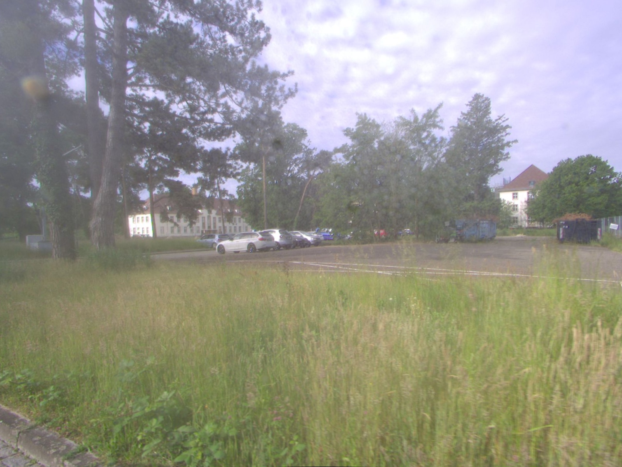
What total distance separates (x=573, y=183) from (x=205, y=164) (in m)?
66.9

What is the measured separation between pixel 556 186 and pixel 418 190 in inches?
2138

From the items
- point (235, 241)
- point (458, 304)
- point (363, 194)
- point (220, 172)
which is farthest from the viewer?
point (363, 194)

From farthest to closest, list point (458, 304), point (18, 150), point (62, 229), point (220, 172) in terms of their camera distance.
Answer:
1. point (18, 150)
2. point (220, 172)
3. point (62, 229)
4. point (458, 304)

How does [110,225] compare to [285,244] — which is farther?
[285,244]

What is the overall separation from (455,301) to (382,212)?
86.8 ft

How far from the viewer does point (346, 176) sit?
2925cm

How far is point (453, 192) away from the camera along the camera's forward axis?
97.9 feet

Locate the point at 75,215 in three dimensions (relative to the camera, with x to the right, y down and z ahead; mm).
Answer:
(-8544, -632, 14145)

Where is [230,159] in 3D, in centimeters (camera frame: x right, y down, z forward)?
(-379, -334, 1813)

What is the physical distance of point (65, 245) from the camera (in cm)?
1383

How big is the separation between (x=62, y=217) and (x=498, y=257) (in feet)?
55.2

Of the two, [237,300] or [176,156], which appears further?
[176,156]

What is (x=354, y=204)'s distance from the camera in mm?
31315

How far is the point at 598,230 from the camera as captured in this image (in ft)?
80.7

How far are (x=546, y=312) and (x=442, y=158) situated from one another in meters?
27.9

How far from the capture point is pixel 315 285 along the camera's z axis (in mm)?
6416

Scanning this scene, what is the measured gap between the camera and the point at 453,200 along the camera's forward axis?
32227mm

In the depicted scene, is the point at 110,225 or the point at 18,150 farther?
the point at 18,150

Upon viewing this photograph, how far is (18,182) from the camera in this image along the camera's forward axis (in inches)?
1460

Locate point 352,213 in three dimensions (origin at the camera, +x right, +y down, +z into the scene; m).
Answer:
(3.81, -1.76, 34.96)

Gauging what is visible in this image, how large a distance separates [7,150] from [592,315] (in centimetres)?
4285

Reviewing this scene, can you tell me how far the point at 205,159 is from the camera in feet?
62.8
